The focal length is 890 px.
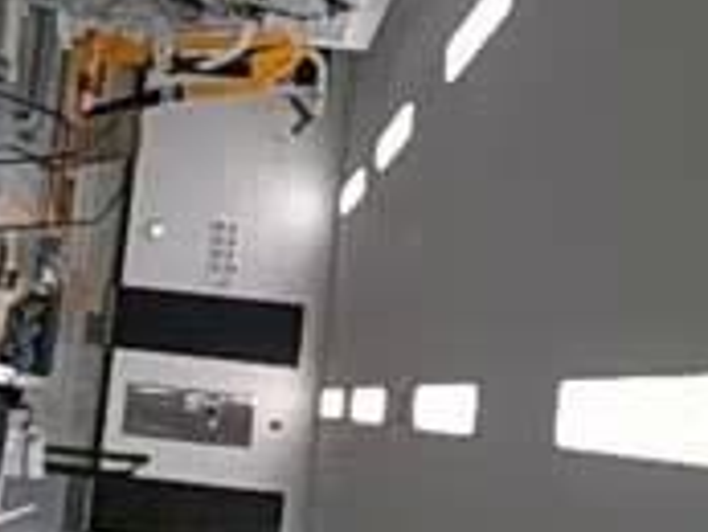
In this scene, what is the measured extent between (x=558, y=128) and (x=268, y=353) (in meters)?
4.649

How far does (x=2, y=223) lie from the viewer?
4.394 metres

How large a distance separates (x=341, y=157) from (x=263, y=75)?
2.825m

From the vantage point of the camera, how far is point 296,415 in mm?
8439

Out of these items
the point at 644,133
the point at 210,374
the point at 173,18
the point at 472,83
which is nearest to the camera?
the point at 644,133

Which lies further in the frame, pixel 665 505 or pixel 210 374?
pixel 210 374

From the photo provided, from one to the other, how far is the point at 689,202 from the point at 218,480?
5988mm

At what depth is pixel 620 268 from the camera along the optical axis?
356.3 centimetres

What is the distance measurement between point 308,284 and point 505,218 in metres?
3.922

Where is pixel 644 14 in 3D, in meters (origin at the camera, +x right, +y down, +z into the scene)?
(1.060, -0.941, 3.701)

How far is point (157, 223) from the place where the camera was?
27.124 feet

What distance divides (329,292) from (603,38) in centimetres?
486.6

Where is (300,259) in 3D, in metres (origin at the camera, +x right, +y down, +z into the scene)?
(-0.534, -0.054, 8.526)

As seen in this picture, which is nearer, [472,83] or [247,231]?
[472,83]

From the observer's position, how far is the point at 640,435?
10.580ft

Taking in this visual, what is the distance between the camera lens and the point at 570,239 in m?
4.022

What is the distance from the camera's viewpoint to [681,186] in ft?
10.630

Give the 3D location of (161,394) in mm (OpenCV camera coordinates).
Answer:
(-1812, 1212, 8138)

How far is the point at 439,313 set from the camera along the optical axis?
5729 millimetres

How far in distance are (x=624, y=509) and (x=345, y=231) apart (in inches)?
224.35

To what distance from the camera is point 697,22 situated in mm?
3323

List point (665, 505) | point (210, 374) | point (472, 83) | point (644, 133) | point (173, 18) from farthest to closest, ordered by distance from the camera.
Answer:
point (210, 374) → point (472, 83) → point (173, 18) → point (644, 133) → point (665, 505)
